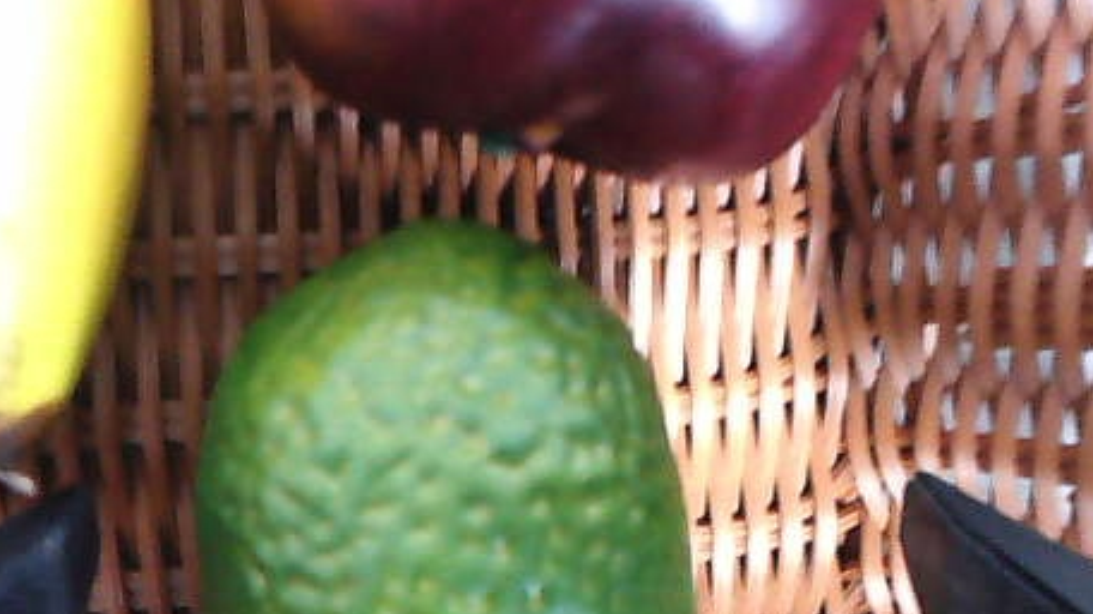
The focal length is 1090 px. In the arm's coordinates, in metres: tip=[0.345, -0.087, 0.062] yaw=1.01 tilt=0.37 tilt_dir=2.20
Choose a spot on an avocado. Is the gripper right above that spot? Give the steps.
Avocado: pixel (447, 584)
Where the gripper would land: (513, 509)
Error right in the image ≈ -0.010 m
Error up in the image ≈ -0.001 m
Image right, in the arm's axes = (cos(yaw), sin(yaw)) = (cos(1.01), sin(1.01)) = (0.532, 0.847)
Image up, in the arm's axes = (-sin(yaw), cos(yaw)) = (-0.847, 0.532)
Move = error right × image right + error up × image up = -0.010 × (0.532, 0.847) + (-0.001) × (-0.847, 0.532) = (-0.004, -0.009) m
Goal = tip + move = (0.345, -0.087) + (-0.004, -0.009) = (0.341, -0.096) m
Distance to move = √((-0.004)² + (-0.009)²) = 0.010 m
Lined up (within 0.02 m)? 0.010 < 0.02, so yes
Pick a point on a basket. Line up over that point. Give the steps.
Basket: pixel (983, 284)
Where the gripper would land: (513, 509)
Error right in the image ≈ 0.061 m
Error up in the image ≈ 0.024 m
Image right, in the arm's axes = (cos(yaw), sin(yaw)) = (cos(1.01), sin(1.01)) = (0.532, 0.847)
Image up, in the arm's axes = (-sin(yaw), cos(yaw)) = (-0.847, 0.532)
Move = error right × image right + error up × image up = 0.061 × (0.532, 0.847) + 0.024 × (-0.847, 0.532) = (0.012, 0.064) m
Goal = tip + move = (0.345, -0.087) + (0.012, 0.064) = (0.357, -0.023) m
Distance to move = √(0.012² + 0.064²) = 0.065 m
Already lined up (within 0.02 m)? 0.065 ≥ 0.02, so no
